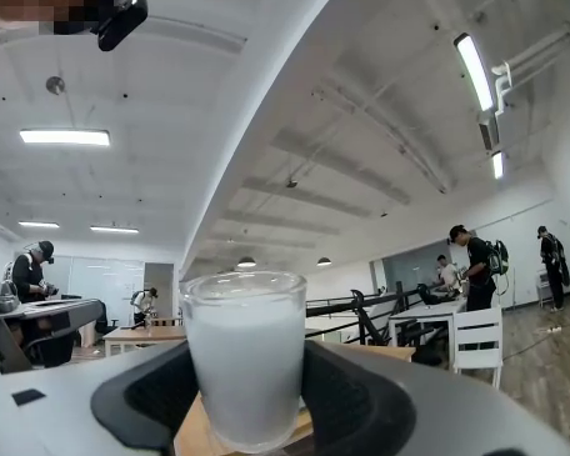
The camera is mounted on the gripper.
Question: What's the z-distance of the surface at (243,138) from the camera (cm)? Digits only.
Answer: 119.0

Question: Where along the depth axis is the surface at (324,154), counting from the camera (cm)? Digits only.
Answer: 355.6

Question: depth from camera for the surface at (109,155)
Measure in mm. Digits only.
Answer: 2458

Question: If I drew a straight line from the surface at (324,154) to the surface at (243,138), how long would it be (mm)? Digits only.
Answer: 2694

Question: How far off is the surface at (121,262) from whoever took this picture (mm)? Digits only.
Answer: 4090

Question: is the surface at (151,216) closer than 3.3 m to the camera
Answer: No.

